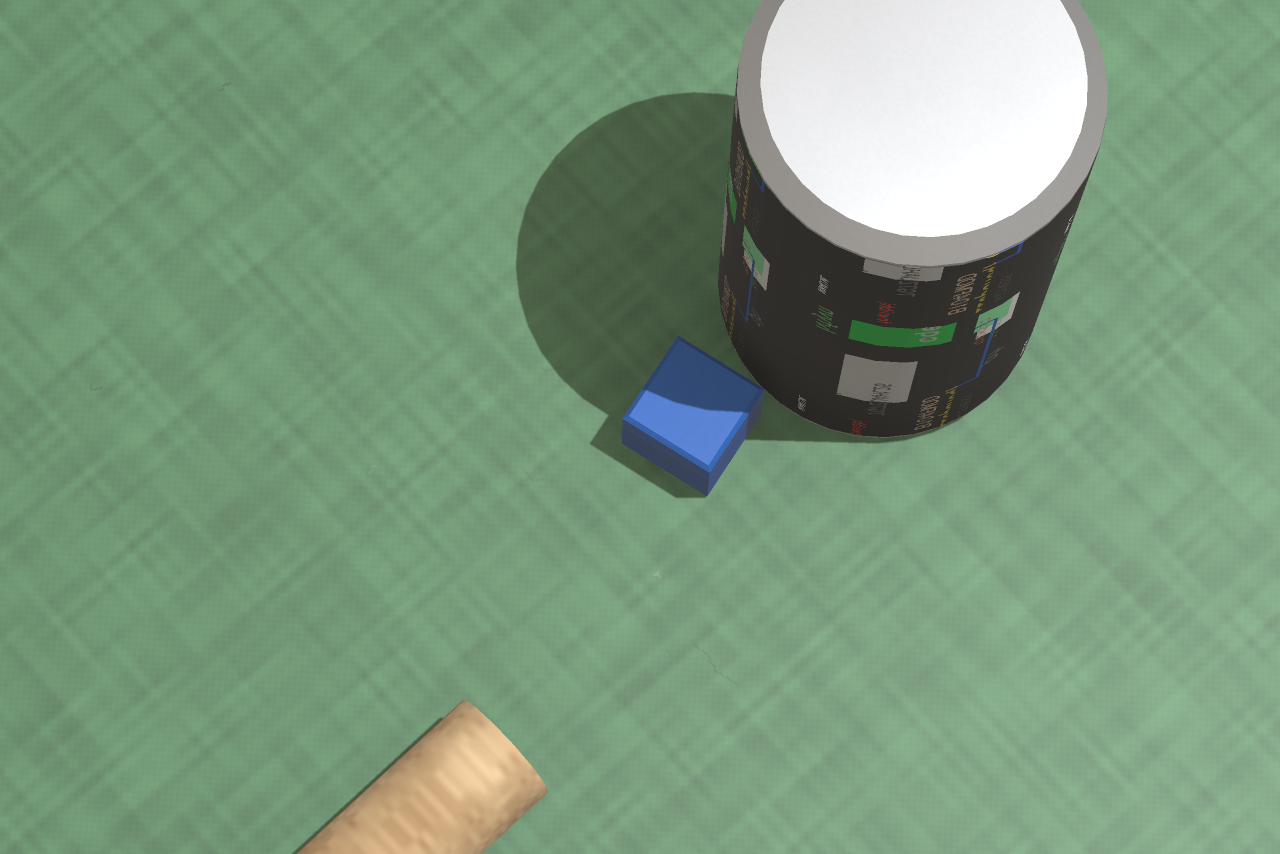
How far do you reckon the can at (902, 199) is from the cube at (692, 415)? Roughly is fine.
108 mm
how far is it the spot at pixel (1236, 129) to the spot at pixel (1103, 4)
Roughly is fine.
39 mm
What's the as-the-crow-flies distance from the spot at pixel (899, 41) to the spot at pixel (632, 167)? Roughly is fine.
132 mm
